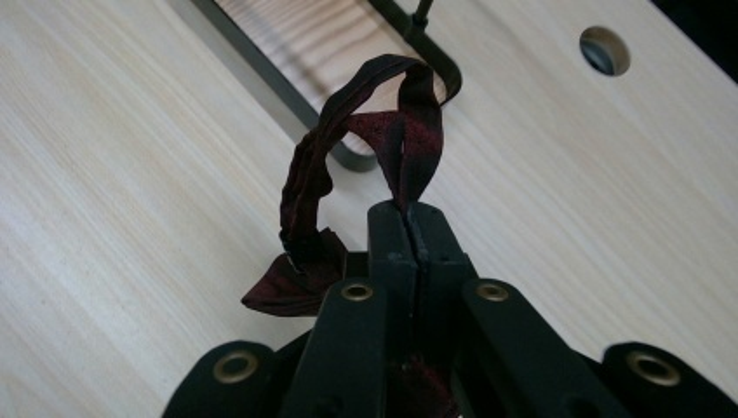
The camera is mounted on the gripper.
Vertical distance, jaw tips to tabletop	126mm
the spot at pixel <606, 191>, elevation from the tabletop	0mm
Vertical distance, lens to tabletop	233mm
